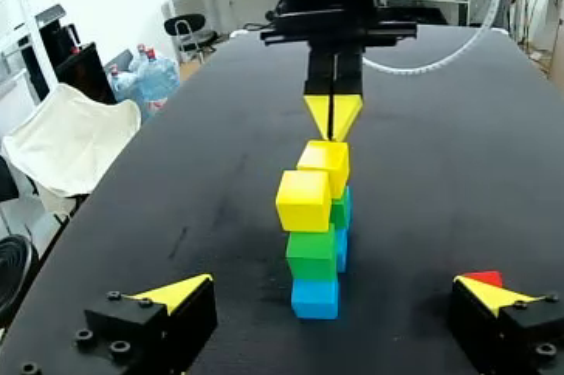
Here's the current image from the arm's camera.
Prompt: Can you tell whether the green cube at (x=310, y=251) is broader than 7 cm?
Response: No.

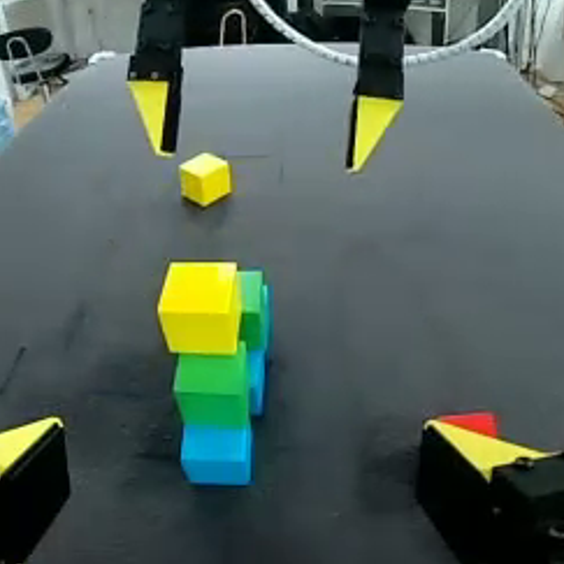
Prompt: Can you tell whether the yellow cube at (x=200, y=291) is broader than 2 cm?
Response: Yes.

